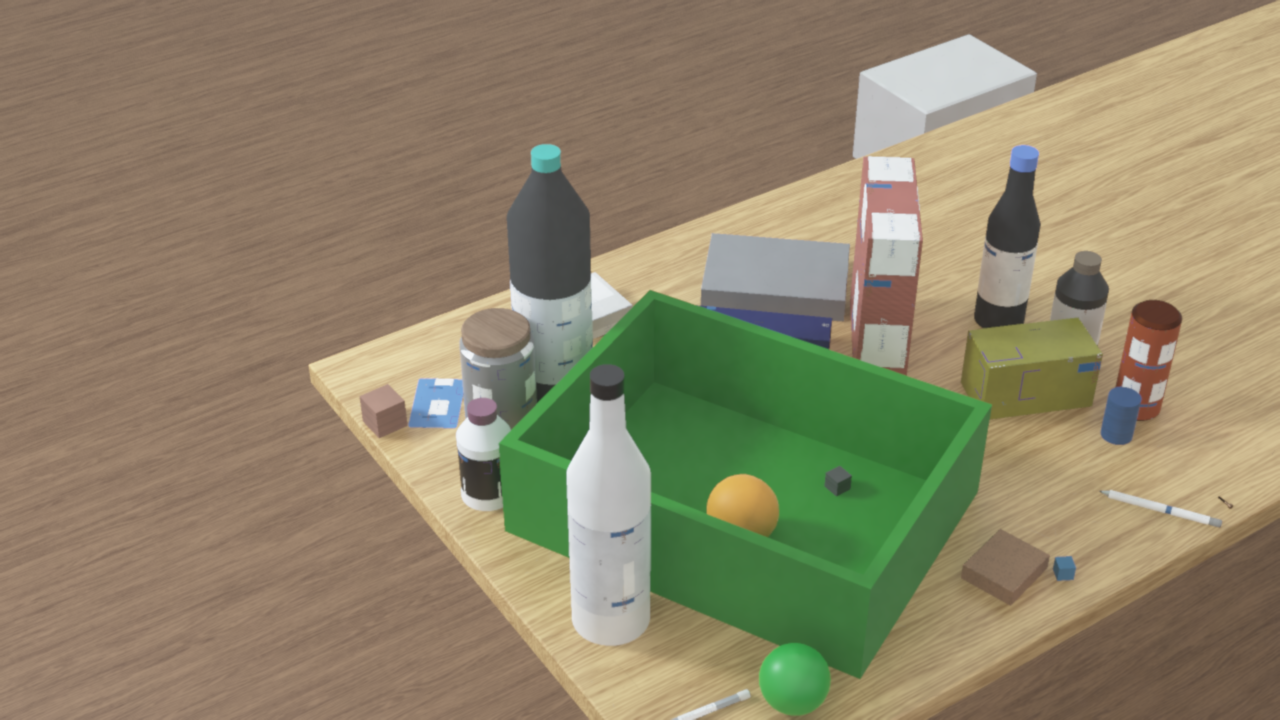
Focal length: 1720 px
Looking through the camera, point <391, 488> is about 2.9 m away.
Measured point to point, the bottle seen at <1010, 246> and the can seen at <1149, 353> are 0.2 m apart.
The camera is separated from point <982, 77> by 3.6 m.
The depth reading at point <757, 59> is 4.1 m.
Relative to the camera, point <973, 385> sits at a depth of 1.9 m.
